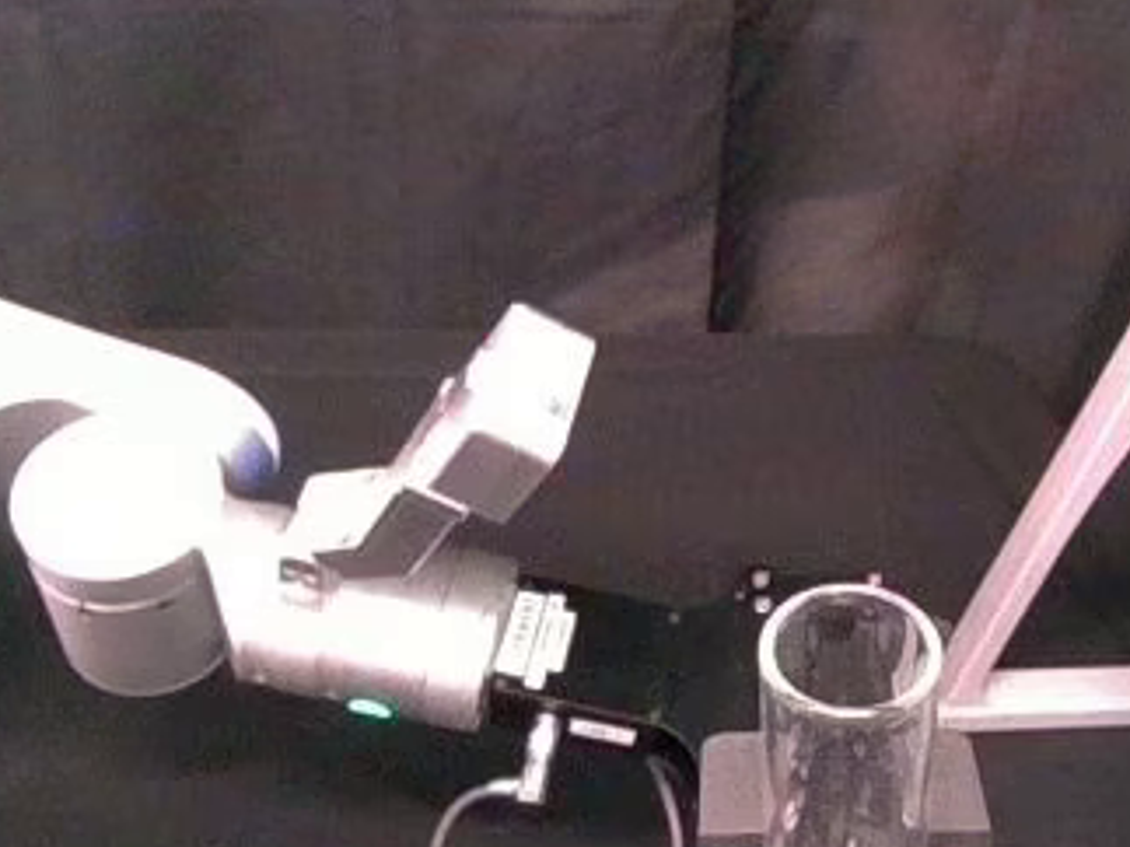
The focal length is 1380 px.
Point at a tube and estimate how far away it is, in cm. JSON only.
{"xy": [848, 649], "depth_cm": 16.0}
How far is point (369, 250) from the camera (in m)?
0.813
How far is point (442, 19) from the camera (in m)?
0.747
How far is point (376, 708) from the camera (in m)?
0.434
